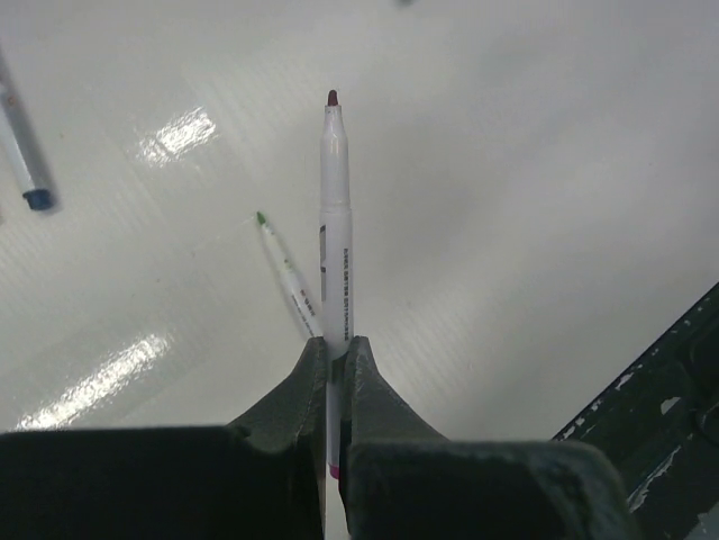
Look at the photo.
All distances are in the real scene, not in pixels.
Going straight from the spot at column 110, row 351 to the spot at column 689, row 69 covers sixteen inches.
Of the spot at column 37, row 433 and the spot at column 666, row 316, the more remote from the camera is the spot at column 666, row 316.
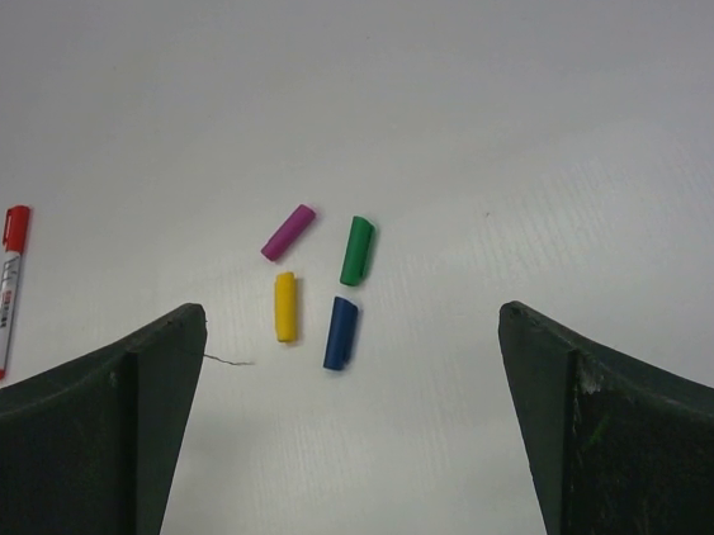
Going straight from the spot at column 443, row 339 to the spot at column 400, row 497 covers three inches.
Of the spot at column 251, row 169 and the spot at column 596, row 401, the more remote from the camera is the spot at column 251, row 169.
